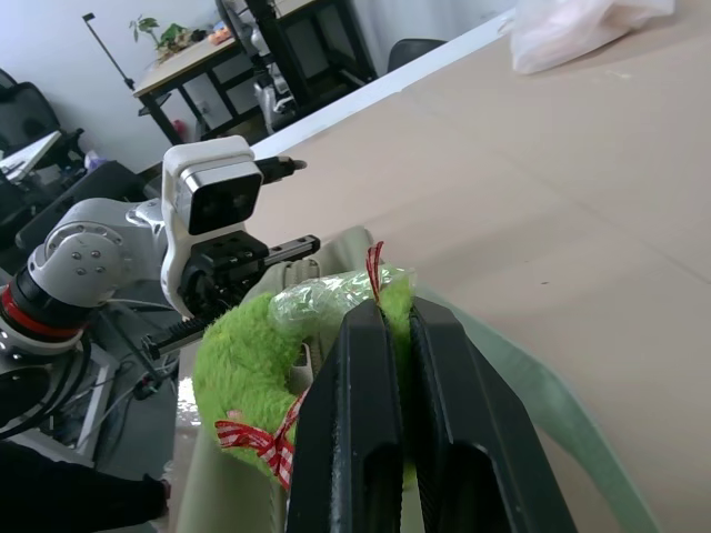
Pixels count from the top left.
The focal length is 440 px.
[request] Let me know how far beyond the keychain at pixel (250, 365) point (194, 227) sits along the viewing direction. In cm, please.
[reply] 12.2 centimeters
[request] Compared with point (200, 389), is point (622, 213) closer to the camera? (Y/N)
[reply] N
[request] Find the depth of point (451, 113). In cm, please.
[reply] 57.8 centimeters
